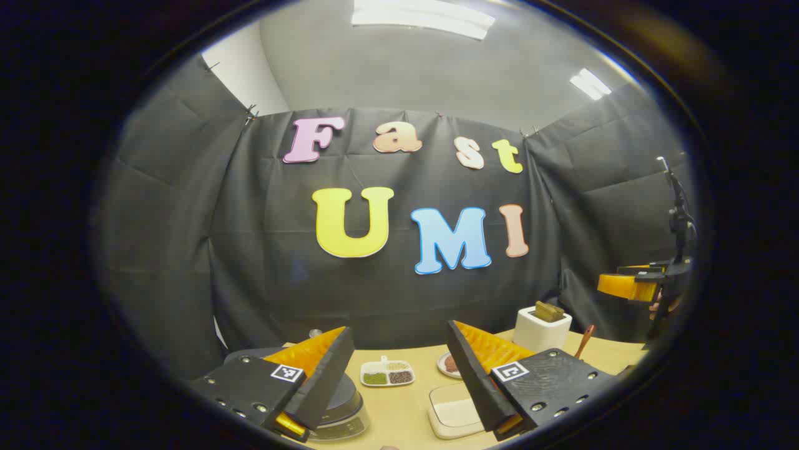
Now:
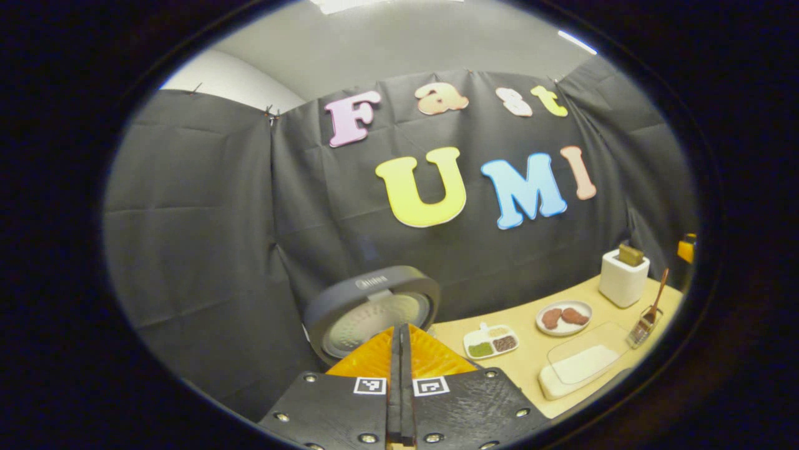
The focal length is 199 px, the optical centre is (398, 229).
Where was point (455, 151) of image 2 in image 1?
[391, 193]
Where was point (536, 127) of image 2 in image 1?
[482, 180]
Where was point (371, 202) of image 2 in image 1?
[300, 223]
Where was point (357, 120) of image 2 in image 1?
[315, 142]
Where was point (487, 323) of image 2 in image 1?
[388, 357]
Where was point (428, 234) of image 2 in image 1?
[345, 265]
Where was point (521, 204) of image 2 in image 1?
[443, 253]
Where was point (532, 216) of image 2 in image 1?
[452, 266]
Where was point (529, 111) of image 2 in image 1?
[481, 164]
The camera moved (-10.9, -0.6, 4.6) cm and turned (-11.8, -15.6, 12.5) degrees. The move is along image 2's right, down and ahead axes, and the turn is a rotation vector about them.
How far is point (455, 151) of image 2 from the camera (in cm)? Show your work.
Match in image 1: (391, 193)
Lens distortion: too large to triangulate
Estimated depth ≈ 78.1 cm
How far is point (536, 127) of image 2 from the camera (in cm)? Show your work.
Match in image 1: (482, 180)
Lens distortion: too large to triangulate
Estimated depth ≈ 68.8 cm
